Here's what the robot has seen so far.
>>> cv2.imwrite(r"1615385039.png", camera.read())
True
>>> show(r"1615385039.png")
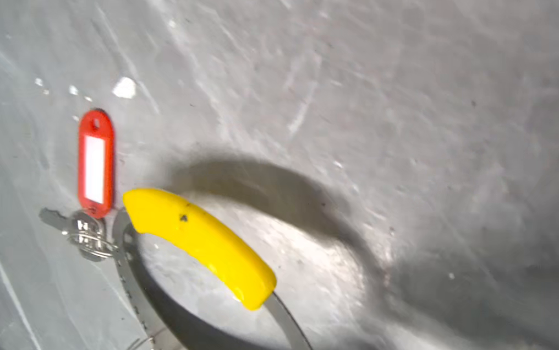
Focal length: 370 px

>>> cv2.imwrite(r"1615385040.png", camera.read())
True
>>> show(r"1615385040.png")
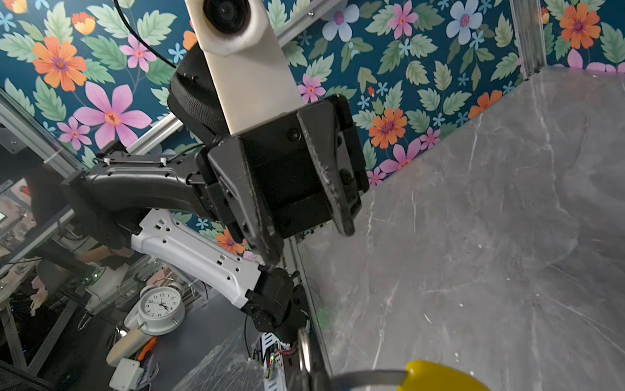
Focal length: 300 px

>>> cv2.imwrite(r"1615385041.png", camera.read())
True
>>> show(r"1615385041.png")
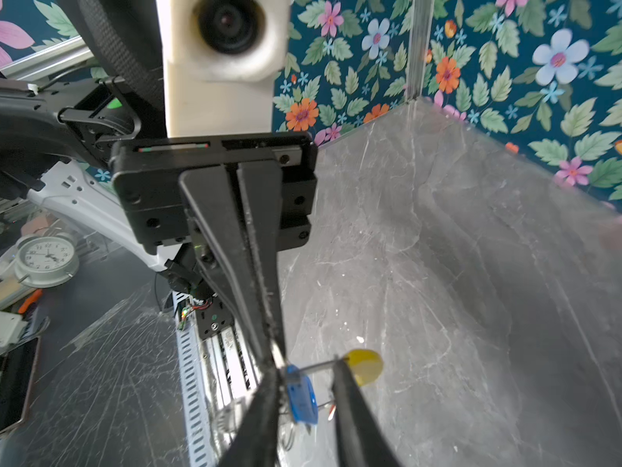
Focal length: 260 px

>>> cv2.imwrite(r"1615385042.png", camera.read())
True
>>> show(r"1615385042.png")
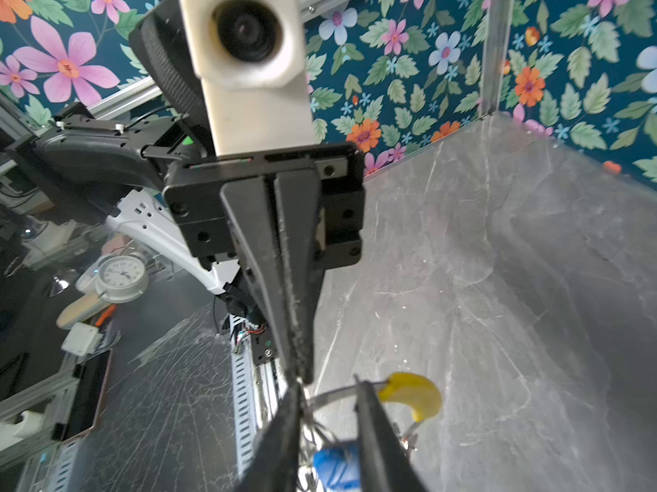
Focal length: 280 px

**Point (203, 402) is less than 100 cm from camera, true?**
yes

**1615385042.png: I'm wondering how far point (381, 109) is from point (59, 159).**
About 67.4 cm apart.

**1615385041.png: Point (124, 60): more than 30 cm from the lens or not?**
no

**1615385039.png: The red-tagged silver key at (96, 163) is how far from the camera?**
I'd say 18.8 cm.

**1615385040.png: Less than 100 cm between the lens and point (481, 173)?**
yes

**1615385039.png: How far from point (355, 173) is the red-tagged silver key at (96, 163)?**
About 13.0 cm, straight-line.

